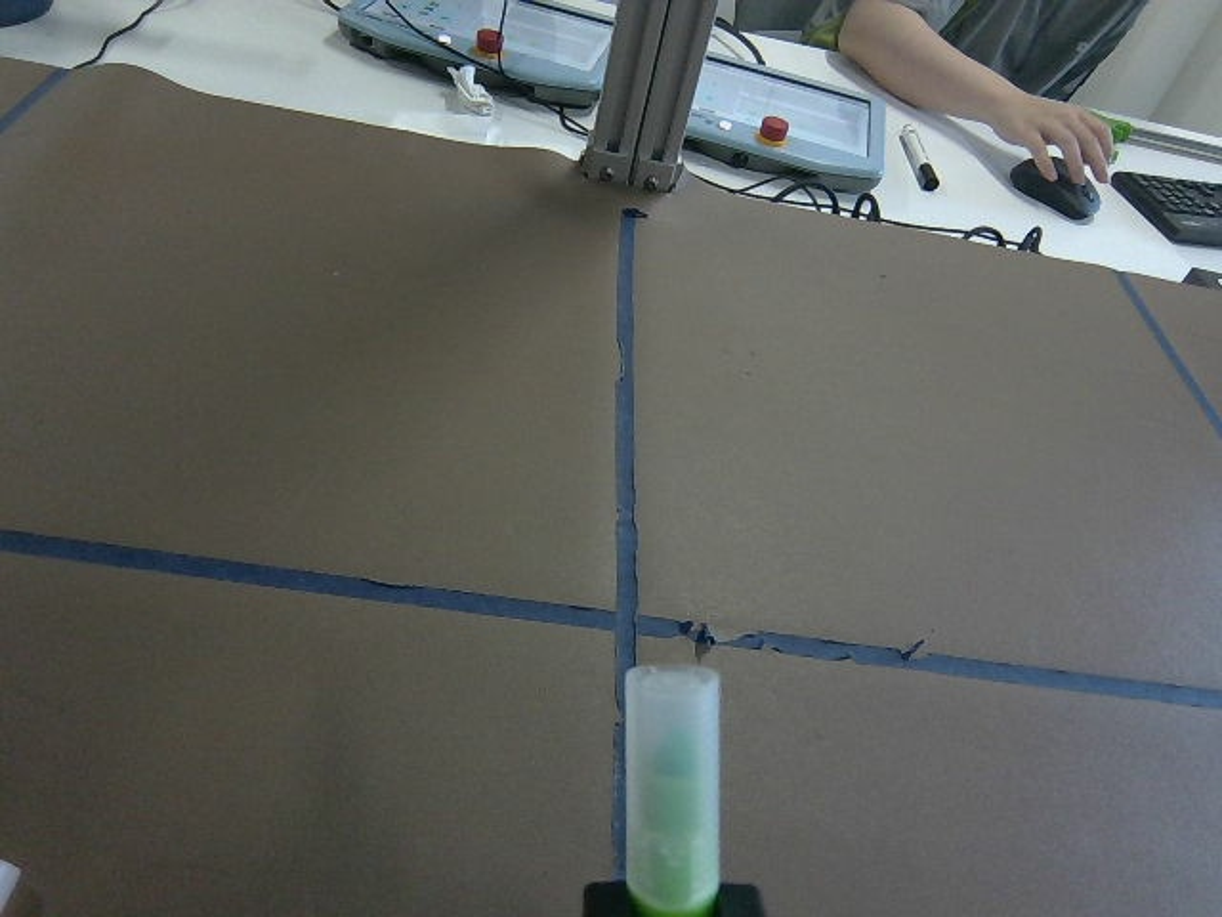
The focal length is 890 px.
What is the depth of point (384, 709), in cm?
33.2
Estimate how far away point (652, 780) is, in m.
0.147
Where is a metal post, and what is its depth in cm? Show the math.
Position in the image: (634, 96)
Endpoints: (604, 79), (694, 98)
Apparent size = sqrt((694 - 604)**2 + (98 - 79)**2) = 92 px
Actual size ~ 6.1 cm
Distance from the camera = focal length * actual size / apparent size = 890 * 6.1 / 92 = 59.0 cm
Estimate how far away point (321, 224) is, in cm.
54.4
